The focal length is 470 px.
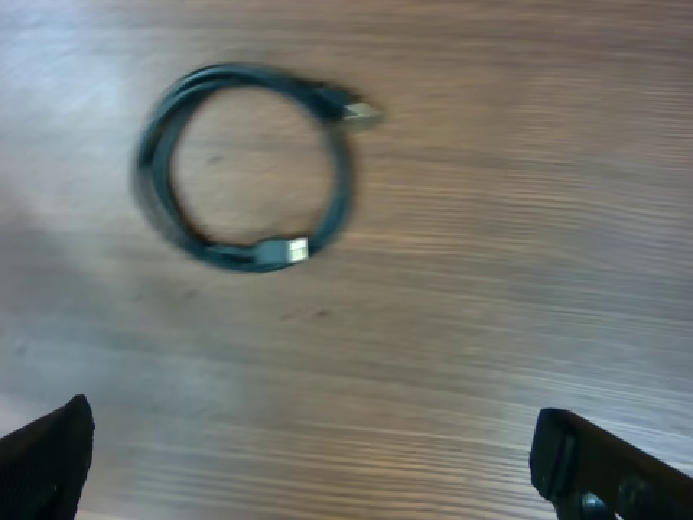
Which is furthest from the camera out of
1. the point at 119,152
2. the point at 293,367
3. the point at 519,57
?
the point at 293,367

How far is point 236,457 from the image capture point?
316 millimetres

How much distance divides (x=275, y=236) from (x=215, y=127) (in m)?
0.068

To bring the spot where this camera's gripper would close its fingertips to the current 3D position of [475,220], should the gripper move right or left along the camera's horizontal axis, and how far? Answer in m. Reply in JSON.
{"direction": "right", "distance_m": 0.076}

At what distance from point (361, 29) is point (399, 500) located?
0.292m

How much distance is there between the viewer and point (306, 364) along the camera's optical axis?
292mm

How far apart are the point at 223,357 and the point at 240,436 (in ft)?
0.197

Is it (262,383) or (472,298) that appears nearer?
(472,298)

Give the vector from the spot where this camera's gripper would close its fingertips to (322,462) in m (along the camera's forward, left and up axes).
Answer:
(0.218, 0.010, -0.101)

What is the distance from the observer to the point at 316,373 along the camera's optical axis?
0.294 meters

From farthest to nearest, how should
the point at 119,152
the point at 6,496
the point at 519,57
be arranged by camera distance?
the point at 119,152, the point at 519,57, the point at 6,496

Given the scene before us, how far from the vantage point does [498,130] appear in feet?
0.811

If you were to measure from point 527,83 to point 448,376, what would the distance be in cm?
17.0

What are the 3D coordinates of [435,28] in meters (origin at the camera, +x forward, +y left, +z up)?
(0.235, -0.044, 0.115)

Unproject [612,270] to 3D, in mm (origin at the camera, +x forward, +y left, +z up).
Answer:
(265, -146, -6)

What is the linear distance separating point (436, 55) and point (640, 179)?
12.4 centimetres

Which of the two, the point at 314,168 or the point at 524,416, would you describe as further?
the point at 524,416

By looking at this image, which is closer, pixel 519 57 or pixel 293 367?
pixel 519 57

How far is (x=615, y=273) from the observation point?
26.5 centimetres

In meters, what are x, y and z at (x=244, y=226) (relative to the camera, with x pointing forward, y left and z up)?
(0.269, 0.059, 0.020)

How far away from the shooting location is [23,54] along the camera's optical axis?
0.812 ft

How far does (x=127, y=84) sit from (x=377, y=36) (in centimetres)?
13.7

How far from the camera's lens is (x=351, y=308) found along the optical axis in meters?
0.280

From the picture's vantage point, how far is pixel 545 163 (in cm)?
25.0

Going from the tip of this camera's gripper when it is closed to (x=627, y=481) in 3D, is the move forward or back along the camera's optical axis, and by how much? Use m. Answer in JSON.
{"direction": "back", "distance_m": 0.022}

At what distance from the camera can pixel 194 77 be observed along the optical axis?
0.801 feet

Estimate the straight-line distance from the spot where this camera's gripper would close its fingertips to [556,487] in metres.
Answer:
0.047
